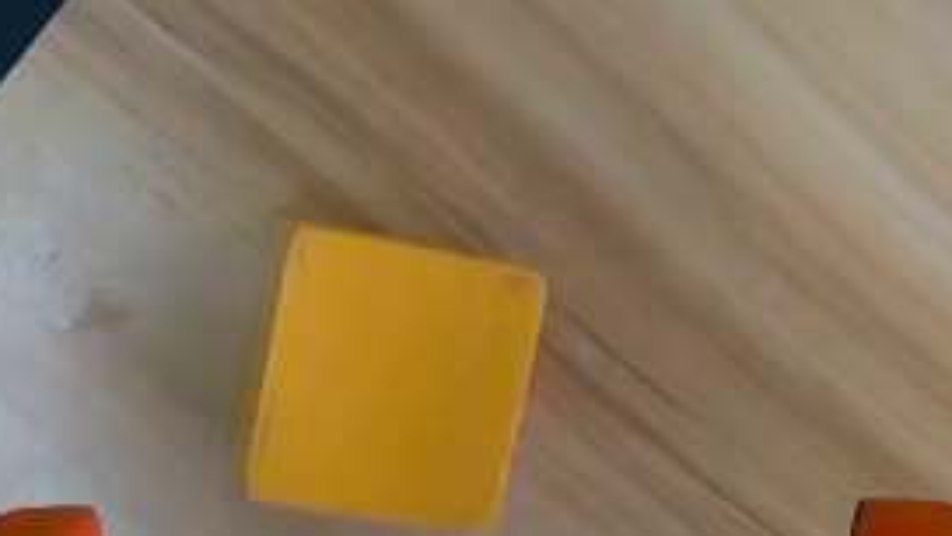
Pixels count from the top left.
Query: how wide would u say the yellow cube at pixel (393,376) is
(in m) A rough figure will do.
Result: 0.04
